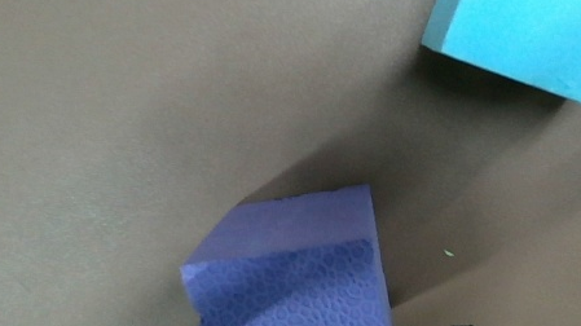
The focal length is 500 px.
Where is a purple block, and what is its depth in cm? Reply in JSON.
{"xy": [286, 283], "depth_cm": 14.9}
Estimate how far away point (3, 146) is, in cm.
20.9
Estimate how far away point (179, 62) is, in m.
0.195
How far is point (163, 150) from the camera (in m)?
0.204
